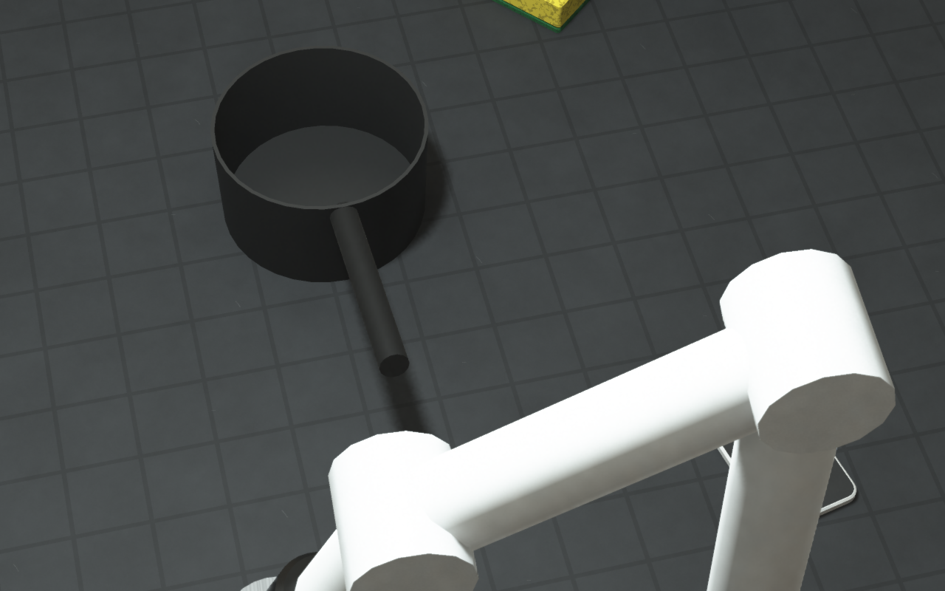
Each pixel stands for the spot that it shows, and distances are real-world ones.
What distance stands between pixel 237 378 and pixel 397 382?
123 millimetres

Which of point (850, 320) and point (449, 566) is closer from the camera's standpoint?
point (850, 320)

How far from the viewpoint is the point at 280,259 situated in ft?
5.312

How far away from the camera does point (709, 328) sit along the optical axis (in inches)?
63.56

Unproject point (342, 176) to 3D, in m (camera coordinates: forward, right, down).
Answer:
(1.694, -0.107, -0.098)

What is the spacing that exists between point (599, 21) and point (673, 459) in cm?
99.0

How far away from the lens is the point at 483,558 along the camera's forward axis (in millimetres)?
1488

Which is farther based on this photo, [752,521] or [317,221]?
[317,221]

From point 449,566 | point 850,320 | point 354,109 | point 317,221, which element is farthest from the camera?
point 354,109

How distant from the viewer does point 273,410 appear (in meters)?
1.561

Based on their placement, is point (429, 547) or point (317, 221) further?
point (317, 221)

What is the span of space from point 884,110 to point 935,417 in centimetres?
31.2

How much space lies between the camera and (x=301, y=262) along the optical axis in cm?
161.5

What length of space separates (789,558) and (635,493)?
56.4 centimetres

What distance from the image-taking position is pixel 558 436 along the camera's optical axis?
87.8cm

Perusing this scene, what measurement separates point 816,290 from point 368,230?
78.3cm

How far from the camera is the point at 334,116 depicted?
5.638 ft

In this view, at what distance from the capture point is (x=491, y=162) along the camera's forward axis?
171.2 centimetres

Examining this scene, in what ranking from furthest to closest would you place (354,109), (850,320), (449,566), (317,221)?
1. (354,109)
2. (317,221)
3. (449,566)
4. (850,320)

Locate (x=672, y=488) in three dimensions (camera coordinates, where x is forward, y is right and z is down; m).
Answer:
(1.526, 0.149, 0.143)

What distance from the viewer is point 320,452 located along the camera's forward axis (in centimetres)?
153.9

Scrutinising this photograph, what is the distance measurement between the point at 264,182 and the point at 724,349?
886 millimetres

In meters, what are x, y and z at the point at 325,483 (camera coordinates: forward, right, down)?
(1.523, -0.108, 0.139)
